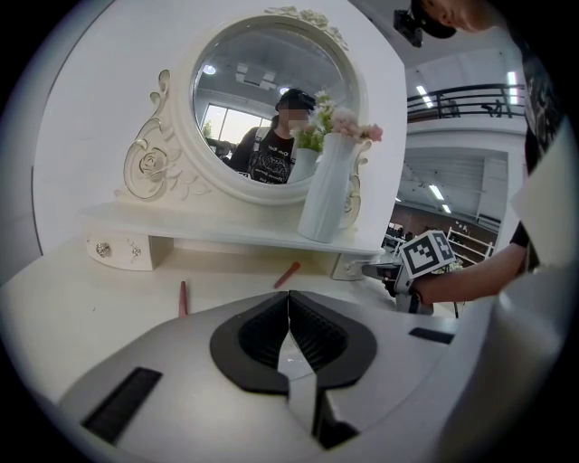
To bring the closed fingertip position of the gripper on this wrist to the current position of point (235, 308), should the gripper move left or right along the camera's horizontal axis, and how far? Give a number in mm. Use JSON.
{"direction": "left", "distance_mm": 43}

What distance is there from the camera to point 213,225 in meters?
0.23

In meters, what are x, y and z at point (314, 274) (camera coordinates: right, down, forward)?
(0.064, 0.113, 0.322)

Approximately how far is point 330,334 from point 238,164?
1.081 ft

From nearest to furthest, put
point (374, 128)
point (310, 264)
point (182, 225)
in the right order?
point (182, 225) < point (374, 128) < point (310, 264)

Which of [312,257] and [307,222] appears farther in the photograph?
[312,257]

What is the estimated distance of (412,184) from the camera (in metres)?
2.82

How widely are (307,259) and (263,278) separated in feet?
0.54

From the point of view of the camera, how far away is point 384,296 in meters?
0.28

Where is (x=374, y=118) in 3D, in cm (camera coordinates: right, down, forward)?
(30.8, -39.9, 36.0)

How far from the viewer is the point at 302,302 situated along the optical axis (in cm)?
8.9

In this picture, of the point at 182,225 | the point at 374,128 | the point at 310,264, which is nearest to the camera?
the point at 182,225

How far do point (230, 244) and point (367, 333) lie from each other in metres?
0.32

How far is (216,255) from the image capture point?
0.955 ft

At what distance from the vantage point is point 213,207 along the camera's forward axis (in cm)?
28.6

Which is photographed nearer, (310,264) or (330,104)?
(330,104)

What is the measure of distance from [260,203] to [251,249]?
116mm

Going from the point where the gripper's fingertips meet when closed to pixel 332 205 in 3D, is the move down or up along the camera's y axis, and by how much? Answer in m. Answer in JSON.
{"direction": "up", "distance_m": 0.100}

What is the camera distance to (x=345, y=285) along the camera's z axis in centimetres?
30.2

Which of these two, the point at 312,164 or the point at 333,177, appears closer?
the point at 333,177

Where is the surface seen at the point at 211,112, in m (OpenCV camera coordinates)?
(-0.181, -0.274, 0.236)

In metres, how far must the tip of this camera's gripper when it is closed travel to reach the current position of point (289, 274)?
0.19

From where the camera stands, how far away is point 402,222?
370.8 cm

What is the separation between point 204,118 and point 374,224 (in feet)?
2.18

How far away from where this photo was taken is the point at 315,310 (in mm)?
79

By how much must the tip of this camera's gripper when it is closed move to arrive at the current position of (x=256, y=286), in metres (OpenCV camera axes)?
(-0.066, 0.052, 0.124)

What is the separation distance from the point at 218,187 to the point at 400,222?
518.2 cm
